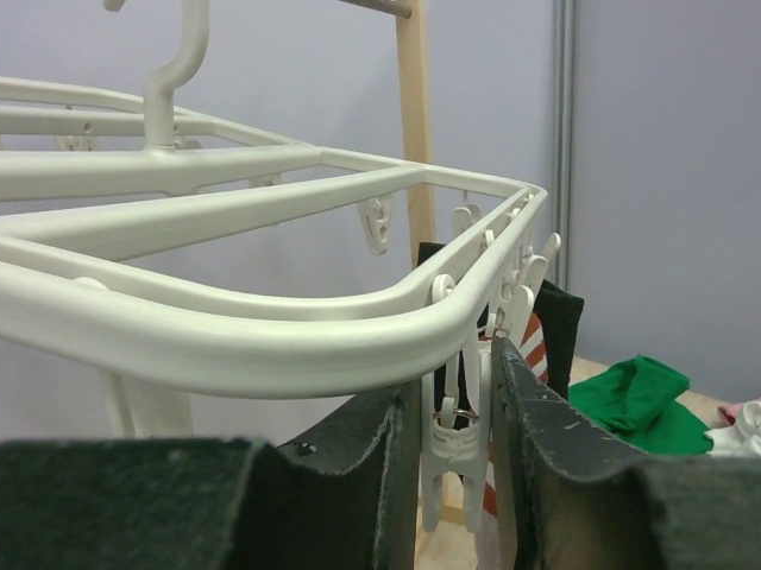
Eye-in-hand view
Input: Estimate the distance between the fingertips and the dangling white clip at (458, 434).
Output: 27 mm
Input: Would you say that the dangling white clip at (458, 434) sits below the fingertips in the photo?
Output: yes
